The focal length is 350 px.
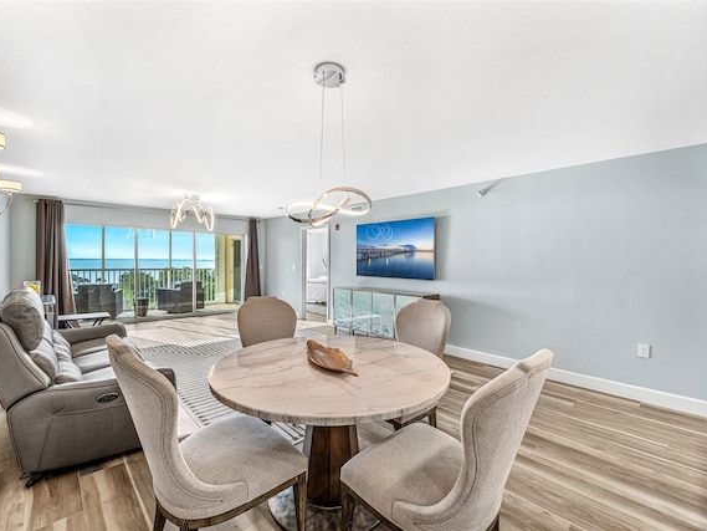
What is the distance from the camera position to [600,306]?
3476mm

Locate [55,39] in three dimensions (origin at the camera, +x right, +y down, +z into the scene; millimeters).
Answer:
(-1393, -1055, 1624)

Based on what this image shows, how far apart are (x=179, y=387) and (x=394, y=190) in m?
3.61

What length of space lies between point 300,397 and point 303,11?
1.60m

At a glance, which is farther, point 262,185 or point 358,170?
point 262,185

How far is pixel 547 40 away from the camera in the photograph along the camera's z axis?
5.39 ft

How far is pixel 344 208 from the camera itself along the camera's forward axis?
2.57m

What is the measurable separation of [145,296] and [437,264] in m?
5.84

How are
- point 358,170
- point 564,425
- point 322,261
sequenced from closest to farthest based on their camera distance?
point 564,425, point 358,170, point 322,261

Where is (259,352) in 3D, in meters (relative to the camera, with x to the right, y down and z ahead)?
(-0.58, 0.53, 2.12)

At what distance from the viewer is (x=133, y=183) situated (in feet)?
15.2

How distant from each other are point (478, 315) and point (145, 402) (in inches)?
157

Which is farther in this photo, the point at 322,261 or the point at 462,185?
the point at 322,261

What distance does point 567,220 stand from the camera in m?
3.70

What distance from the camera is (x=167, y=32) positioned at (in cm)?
158

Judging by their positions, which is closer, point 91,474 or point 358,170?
point 91,474

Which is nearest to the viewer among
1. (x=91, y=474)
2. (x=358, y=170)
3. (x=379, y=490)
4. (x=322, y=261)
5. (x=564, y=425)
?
(x=379, y=490)

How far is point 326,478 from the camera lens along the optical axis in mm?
1807

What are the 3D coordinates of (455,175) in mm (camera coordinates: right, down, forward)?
(1196, -1054, 4133)

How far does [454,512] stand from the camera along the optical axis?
1.14 m

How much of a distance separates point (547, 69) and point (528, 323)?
2.88 meters

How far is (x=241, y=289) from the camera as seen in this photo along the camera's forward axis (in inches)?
333

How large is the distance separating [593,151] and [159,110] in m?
3.58
